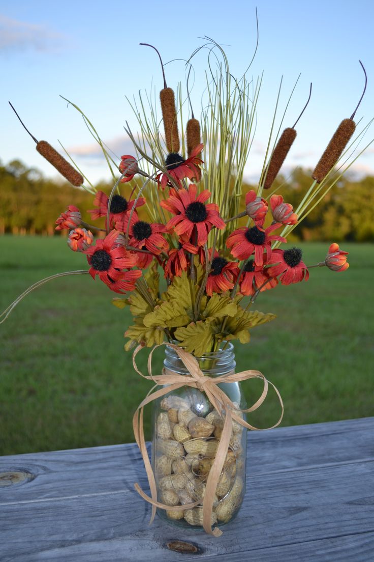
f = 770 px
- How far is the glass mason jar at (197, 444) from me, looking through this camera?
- 29.1 inches
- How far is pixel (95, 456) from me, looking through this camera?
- 35.8 inches
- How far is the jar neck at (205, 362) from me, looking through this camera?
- 29.9 inches
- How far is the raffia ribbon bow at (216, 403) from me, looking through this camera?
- 29.1 inches
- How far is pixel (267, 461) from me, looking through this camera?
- 35.2 inches
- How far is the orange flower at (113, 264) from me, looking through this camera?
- 26.8 inches
